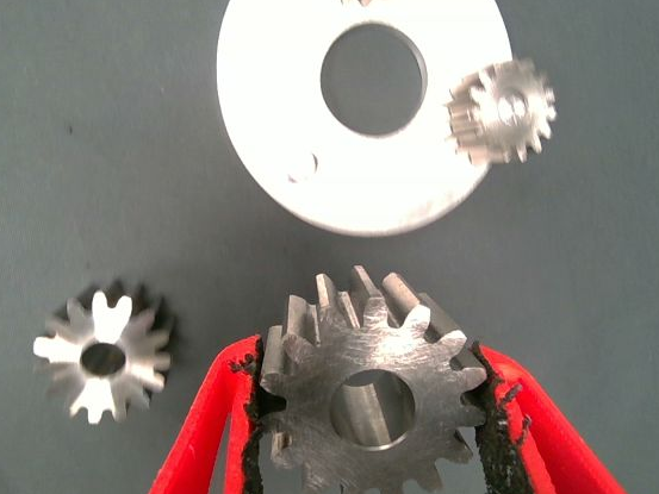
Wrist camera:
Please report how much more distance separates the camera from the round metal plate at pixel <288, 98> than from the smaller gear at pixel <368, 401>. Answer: Around 10.5 cm, I think.
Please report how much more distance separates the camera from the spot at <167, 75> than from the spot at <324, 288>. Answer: Around 10.0 cm, I think.
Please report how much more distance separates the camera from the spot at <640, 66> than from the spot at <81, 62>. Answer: Around 6.4 cm, I think.
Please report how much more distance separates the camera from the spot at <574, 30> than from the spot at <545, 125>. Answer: Around 3.6 cm, I think.
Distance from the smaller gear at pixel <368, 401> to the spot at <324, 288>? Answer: Best guess: 2.5 cm.
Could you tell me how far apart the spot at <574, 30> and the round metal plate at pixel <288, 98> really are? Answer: Around 15.5 cm, point to point.
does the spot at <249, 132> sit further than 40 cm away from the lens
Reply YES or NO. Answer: NO
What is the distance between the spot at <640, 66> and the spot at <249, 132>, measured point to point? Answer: Roughly 21.4 cm in a straight line.
